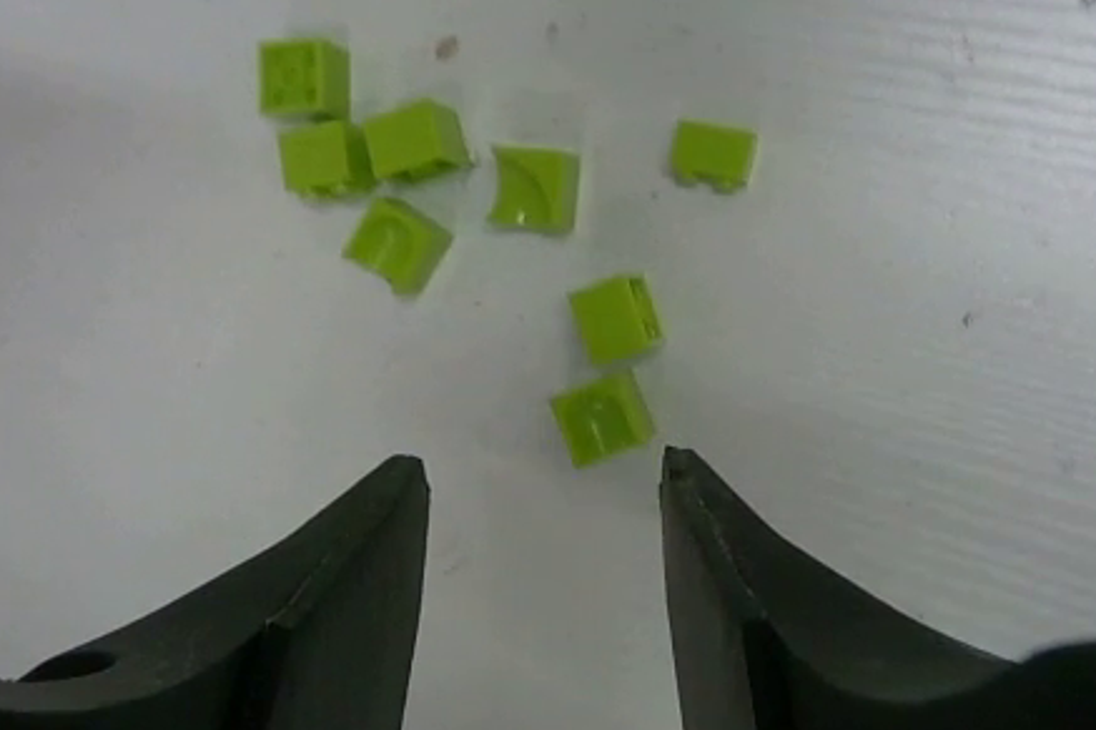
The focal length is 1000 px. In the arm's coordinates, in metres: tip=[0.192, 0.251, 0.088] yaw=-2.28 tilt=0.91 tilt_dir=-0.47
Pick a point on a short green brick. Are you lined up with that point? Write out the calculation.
Short green brick: pixel (603, 420)
Where the gripper would land if lowered vertically: (633, 440)
Gap right in the picture ≈ -0.007 m
Gap up in the picture ≈ 0.004 m
Picture right, in the arm's axes = (cos(yaw), sin(yaw)) = (cos(-2.28), sin(-2.28)) = (-0.651, -0.759)
Picture up, in the arm's axes = (-sin(yaw), cos(yaw)) = (0.759, -0.651)
Move = gap right × picture right + gap up × picture up = -0.007 × (-0.651, -0.759) + 0.004 × (0.759, -0.651) = (0.008, 0.003) m
Goal = tip + move = (0.192, 0.251) + (0.008, 0.003) = (0.200, 0.254) m
Distance to move = √(0.008² + 0.003²) = 0.009 m
Lined up (within 0.02 m)? 0.009 < 0.02, so yes
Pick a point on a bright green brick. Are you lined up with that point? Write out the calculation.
Bright green brick: pixel (397, 239)
Where the gripper would land if lowered vertically: (633, 440)
Gap right in the picture ≈ -0.051 m
Gap up in the picture ≈ 0.043 m
Picture right, in the arm's axes = (cos(yaw), sin(yaw)) = (cos(-2.28), sin(-2.28)) = (-0.651, -0.759)
Picture up, in the arm's axes = (-sin(yaw), cos(yaw)) = (0.759, -0.651)
Move = gap right × picture right + gap up × picture up = -0.051 × (-0.651, -0.759) + 0.043 × (0.759, -0.651) = (0.066, 0.011) m
Goal = tip + move = (0.192, 0.251) + (0.066, 0.011) = (0.258, 0.262) m
Distance to move = √(0.066² + 0.011²) = 0.067 m
Lined up (within 0.02 m)? 0.067 ≥ 0.02, so no
